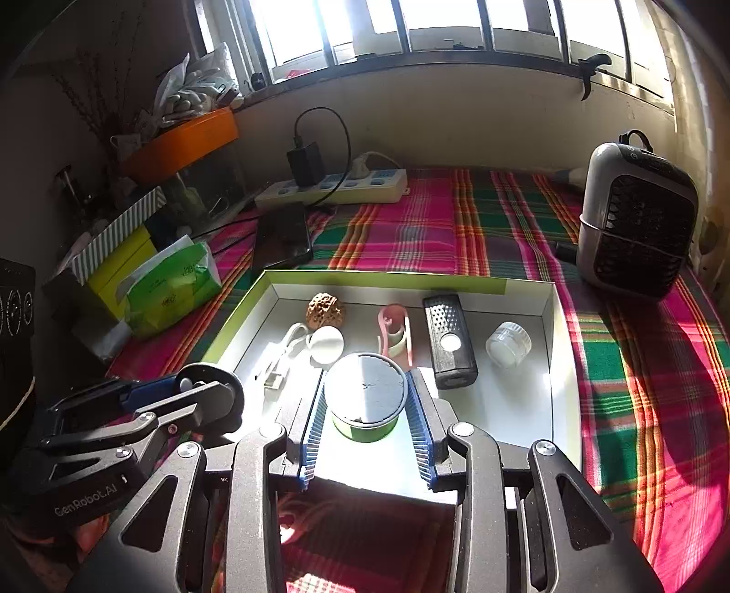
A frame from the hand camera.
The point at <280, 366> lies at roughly 8.1 in from the camera.
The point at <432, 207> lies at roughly 13.5 in from the camera.
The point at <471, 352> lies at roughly 6.3 in from the camera.
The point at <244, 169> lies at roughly 21.4 in from the camera.
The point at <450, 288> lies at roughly 7.8 in from the camera.
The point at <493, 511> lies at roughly 1.8 in from the camera.
